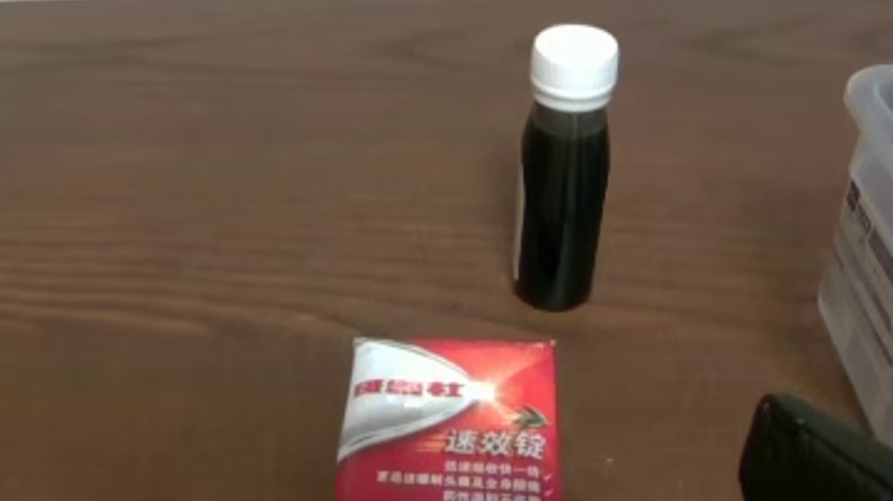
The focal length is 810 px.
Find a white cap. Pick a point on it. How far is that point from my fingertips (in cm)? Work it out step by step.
Where the fingertips would meet: pixel (333, 440), depth ≈ 9.5 cm
White cap: pixel (574, 50), depth ≈ 28.1 cm
Forward = object depth - fingertip depth = 28.1 - 9.5 = 18.6 cm
Right of the fingertips ≈ 8.2 cm
Down from the fingertips ≈ -7.0 cm
Distance = √(forward² + right² + down²) = √(18.6² + 8.2² + (-7.0)²) = 21.5 cm
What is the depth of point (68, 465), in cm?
28.7
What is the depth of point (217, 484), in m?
0.277
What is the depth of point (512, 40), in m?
0.529
